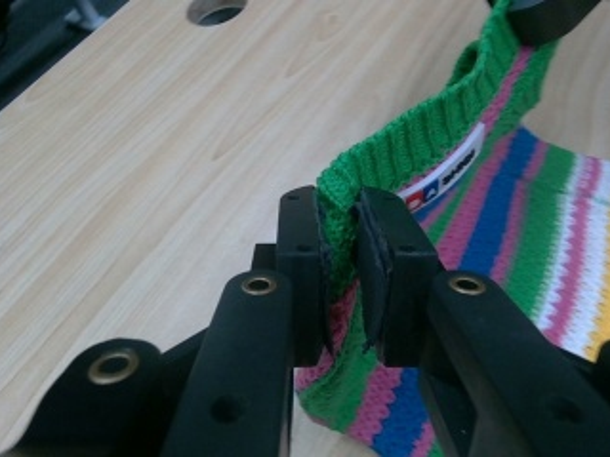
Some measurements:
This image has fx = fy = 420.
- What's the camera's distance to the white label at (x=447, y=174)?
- about 114 mm
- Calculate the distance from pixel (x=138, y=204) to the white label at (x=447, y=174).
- about 182 mm
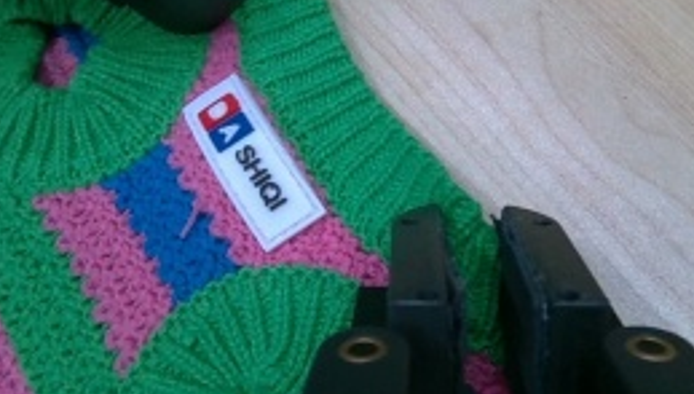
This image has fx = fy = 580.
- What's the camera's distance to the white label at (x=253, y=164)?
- about 103 mm
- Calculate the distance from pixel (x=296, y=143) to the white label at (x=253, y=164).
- about 8 mm
